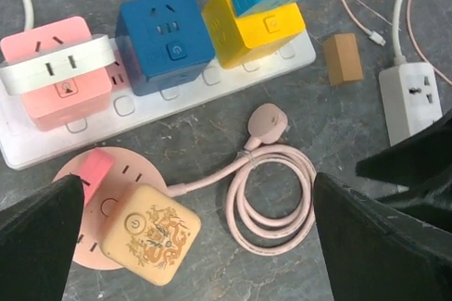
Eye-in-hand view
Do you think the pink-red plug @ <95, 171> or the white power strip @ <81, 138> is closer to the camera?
the pink-red plug
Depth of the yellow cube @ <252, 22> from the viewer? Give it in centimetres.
roughly 32 cm
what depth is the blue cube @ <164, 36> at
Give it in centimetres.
roughly 29 cm
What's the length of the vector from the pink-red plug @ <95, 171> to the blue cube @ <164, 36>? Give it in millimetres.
roughly 109 mm
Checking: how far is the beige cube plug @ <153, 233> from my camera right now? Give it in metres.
roughly 0.28 m
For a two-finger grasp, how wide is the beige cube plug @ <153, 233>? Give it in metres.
roughly 0.06 m
